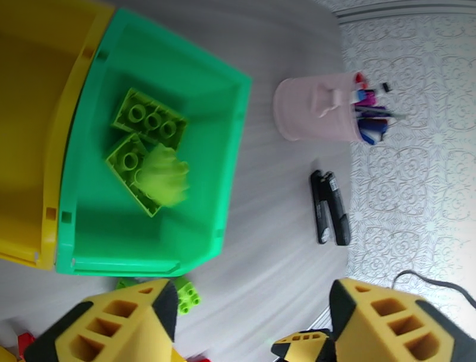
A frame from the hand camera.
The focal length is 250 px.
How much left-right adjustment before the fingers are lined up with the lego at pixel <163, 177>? 6.1 cm to the left
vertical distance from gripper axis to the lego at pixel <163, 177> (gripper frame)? 0.3 cm up
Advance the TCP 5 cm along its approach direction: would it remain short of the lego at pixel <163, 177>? Yes
